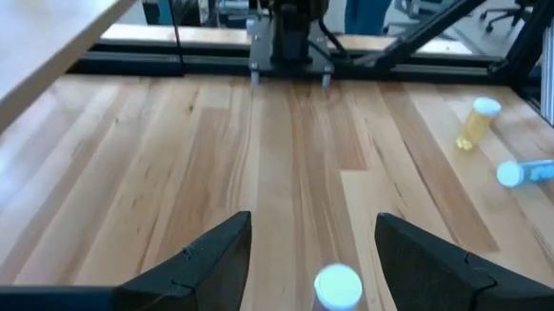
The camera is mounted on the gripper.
In the direction the gripper is pointing, how far off is the yellow bottle? Roughly is fine. ~25 cm.
left/right + up/down from the gripper axis to the white cap
Roughly is fine. 2 cm right; 7 cm down.
How far do I shift left or right to line up with the yellow bottle? Roughly is fine. 20 cm right.
From the fingertips, how far forward (along the gripper axis) is the white cap? Roughly is fine. ~5 cm.
